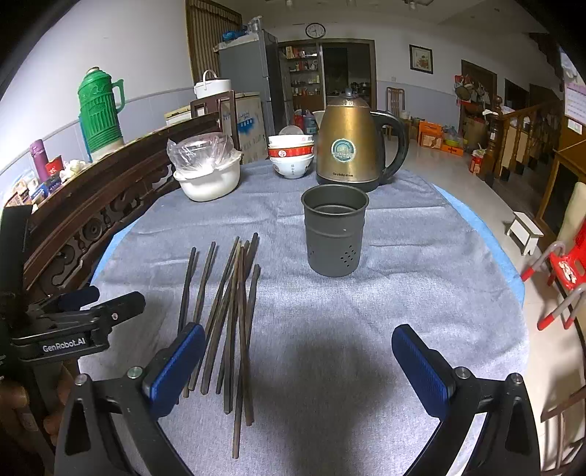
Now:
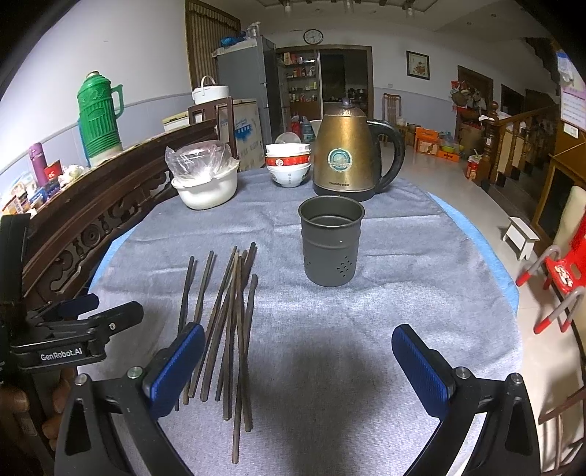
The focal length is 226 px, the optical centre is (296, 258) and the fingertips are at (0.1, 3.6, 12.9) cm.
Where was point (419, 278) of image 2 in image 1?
[425, 269]
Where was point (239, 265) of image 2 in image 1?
[241, 255]
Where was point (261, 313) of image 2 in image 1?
[264, 304]
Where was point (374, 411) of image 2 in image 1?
[379, 404]
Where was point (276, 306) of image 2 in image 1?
[279, 296]
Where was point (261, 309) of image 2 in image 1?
[263, 299]
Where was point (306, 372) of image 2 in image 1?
[309, 363]
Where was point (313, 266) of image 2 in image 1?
[317, 255]
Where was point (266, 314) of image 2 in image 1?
[269, 305]
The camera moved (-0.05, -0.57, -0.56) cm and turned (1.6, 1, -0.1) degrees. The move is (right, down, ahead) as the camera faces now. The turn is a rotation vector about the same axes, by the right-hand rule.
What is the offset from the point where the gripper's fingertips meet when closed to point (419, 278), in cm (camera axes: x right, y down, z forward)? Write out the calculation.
Same point in image 1: (425, 269)
Lens distortion: too large to triangulate
Depth ≈ 29.2 cm
Right of the camera ≈ 17.9 cm
Down from the camera ≈ 3.0 cm
Offset = (right, down, depth) - fingertips = (17.9, 3.0, 29.2) - (0.1, 3.6, 12.9) = (17.8, -0.6, 16.3) cm
Between the fingers? no
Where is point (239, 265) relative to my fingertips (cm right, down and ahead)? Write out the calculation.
Same point in image 1: (241, 255)
Lens distortion: small
Without the rotation = (241, 255) rotated by (-1.6, -1, 0.1) degrees = (237, 261)
Parallax in y = 261 - 265 = -4 px, too small to triangulate
Depth ≈ 33.0 cm
Right of the camera ≈ -8.5 cm
Down from the camera ≈ 1.1 cm
Offset = (right, down, depth) - fingertips = (-8.5, 1.1, 33.0) - (0.1, 3.6, 12.9) = (-8.6, -2.5, 20.1) cm
Between the fingers? no
